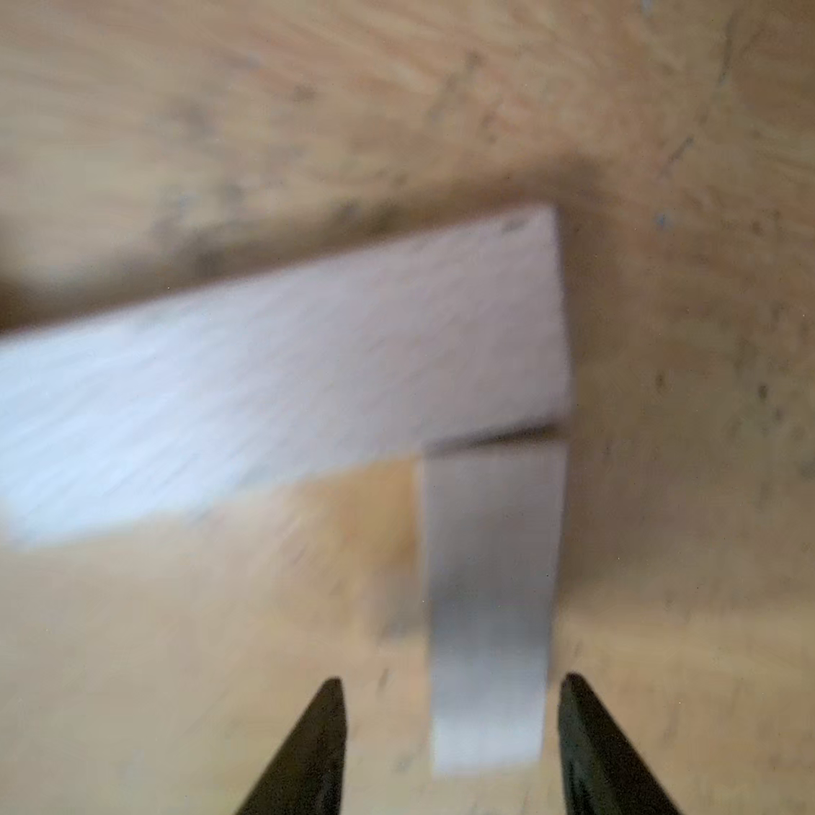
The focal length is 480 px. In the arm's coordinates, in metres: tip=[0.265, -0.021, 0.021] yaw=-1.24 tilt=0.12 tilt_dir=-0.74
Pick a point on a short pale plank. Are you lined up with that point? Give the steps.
Short pale plank: at (490, 599)
Where the gripper would land: (441, 693)
Error right in the picture ≈ 0.009 m
Error up in the picture ≈ 0.022 m
Picture right, in the arm's axes = (cos(yaw), sin(yaw)) = (cos(-1.24), sin(-1.24)) = (0.325, -0.946)
Picture up, in the arm's axes = (-sin(yaw), cos(yaw)) = (0.946, 0.325)
Move = error right × picture right + error up × picture up = 0.009 × (0.325, -0.946) + 0.022 × (0.946, 0.325) = (0.024, -0.001) m
Target = tip + move = (0.265, -0.021) + (0.024, -0.001) = (0.289, -0.022) m
Distance to move = √(0.024² + (-0.001)²) = 0.024 m
Lined up (within 0.02 m)? 0.024 ≥ 0.02, so no
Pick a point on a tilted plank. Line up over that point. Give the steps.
Tilted plank: at (250, 375)
Where the gripper would land: (441, 693)
Error right in the picture ≈ -0.028 m
Error up in the picture ≈ 0.063 m
Picture right, in the arm's axes = (cos(yaw), sin(yaw)) = (cos(-1.24), sin(-1.24)) = (0.325, -0.946)
Picture up, in the arm's axes = (-sin(yaw), cos(yaw)) = (0.946, 0.325)
Move = error right × picture right + error up × picture up = -0.028 × (0.325, -0.946) + 0.063 × (0.946, 0.325) = (0.050, 0.047) m
Target = tip + move = (0.265, -0.021) + (0.050, 0.047) = (0.315, 0.026) m
Distance to move = √(0.050² + 0.047²) = 0.069 m
Lined up before moving (within 0.02 m)? 0.069 ≥ 0.02, so no
